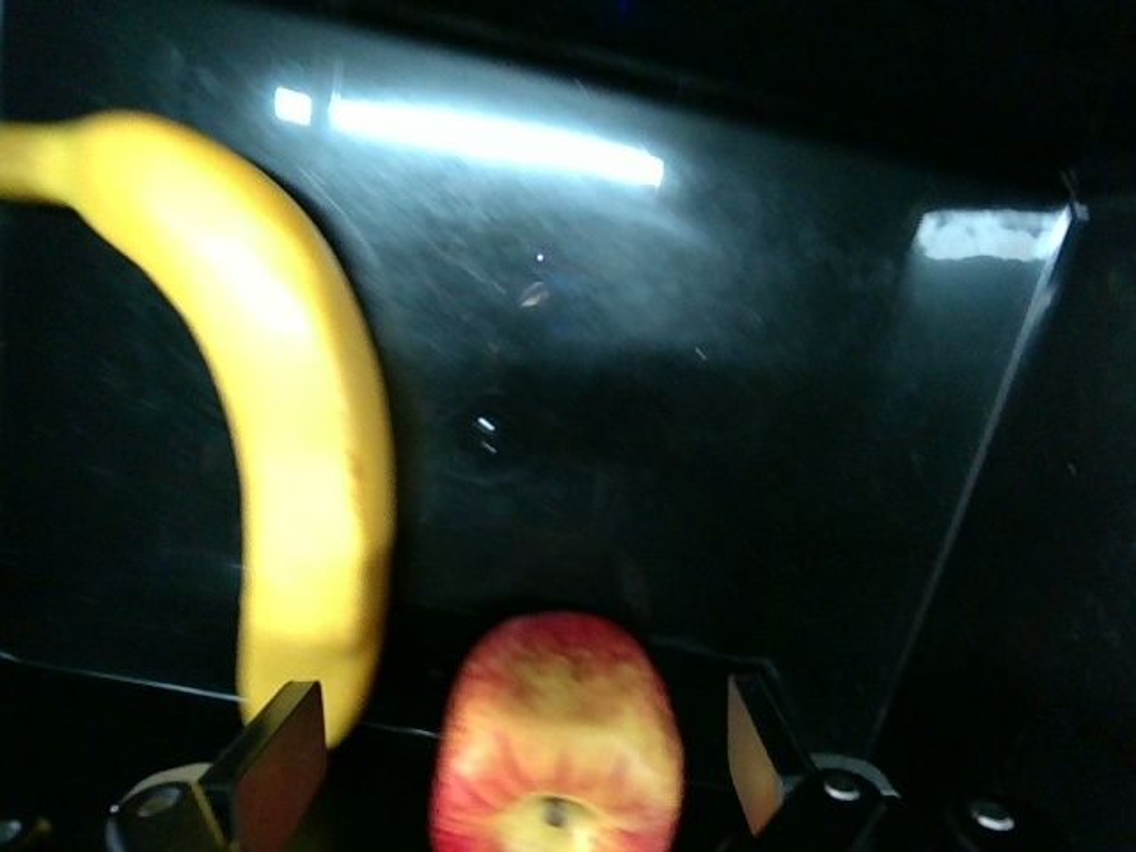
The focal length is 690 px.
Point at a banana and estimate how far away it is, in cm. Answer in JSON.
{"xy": [222, 240], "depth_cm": 16.4}
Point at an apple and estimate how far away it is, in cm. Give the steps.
Pixel: (561, 746)
Edge pixels: (442, 732), (677, 732)
Size in pixels = 677 - 442 = 235 px
Actual size: about 6.2 cm
Depth = focal length * actual size / size in pixels = 690 * 6.2 / 235 = 18.2 cm
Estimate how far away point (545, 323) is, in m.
0.203
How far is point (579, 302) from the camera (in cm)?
20.2
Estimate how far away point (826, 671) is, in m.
0.233
